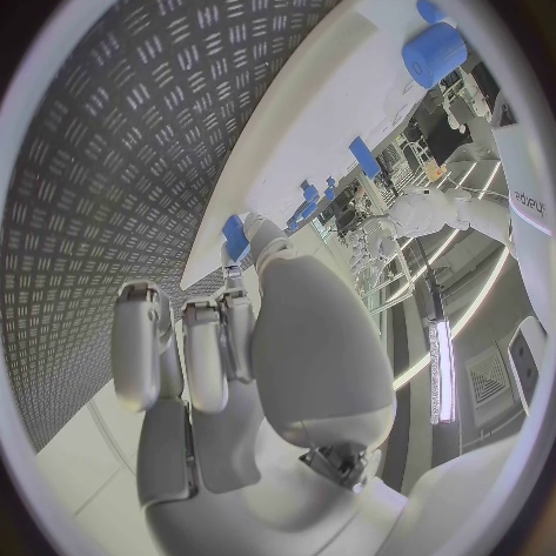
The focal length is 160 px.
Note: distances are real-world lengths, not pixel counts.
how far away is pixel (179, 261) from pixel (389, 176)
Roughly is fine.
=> 98cm
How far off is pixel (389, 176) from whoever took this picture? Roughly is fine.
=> 67cm
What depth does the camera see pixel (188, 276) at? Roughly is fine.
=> 15cm
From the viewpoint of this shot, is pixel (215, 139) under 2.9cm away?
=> no
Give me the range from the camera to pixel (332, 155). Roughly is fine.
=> 13cm
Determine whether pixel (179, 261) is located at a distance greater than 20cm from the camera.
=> no
